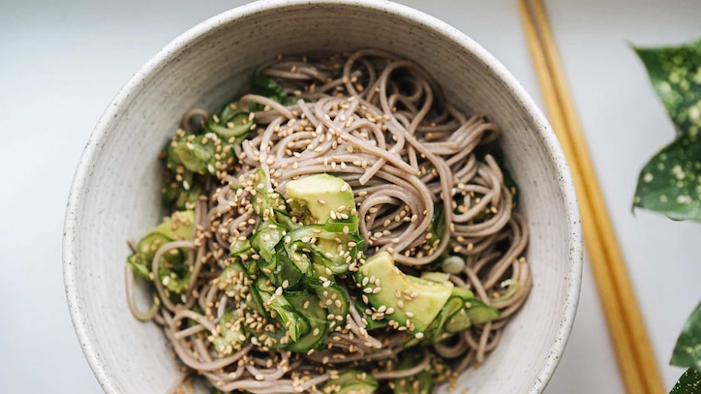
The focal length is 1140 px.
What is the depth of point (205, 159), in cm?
47.0
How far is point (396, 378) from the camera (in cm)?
48.2
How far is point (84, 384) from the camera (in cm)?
50.9
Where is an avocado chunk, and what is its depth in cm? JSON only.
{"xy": [402, 292], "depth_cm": 45.0}
